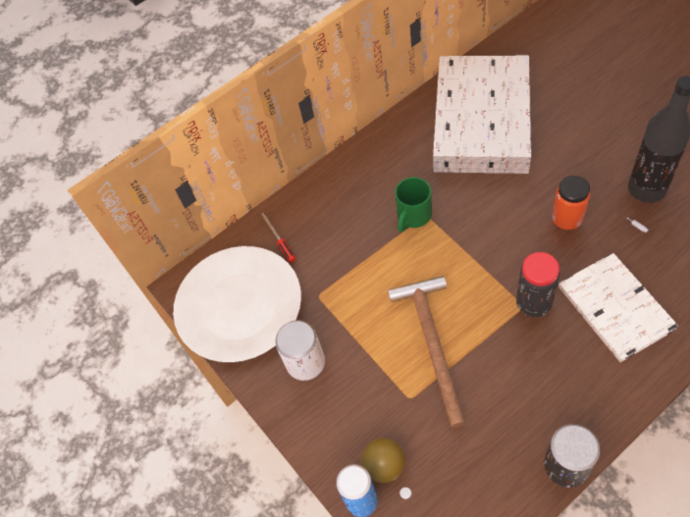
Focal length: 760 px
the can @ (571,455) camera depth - 4 ft
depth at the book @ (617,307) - 5 ft
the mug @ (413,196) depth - 5 ft
